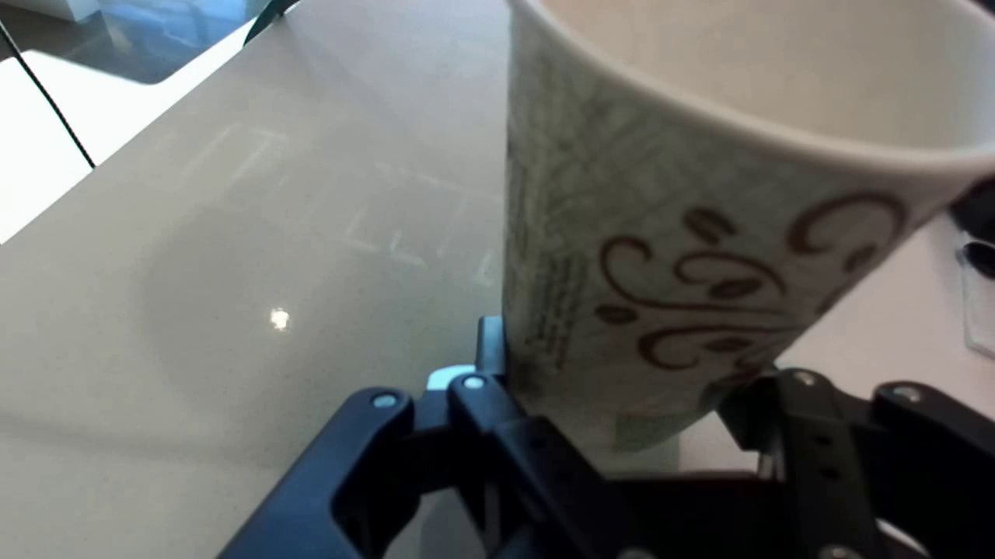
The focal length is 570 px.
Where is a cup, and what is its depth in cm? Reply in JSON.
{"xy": [748, 134], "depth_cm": 6.4}
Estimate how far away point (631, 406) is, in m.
0.126
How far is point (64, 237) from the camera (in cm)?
19.3
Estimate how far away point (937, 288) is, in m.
0.238
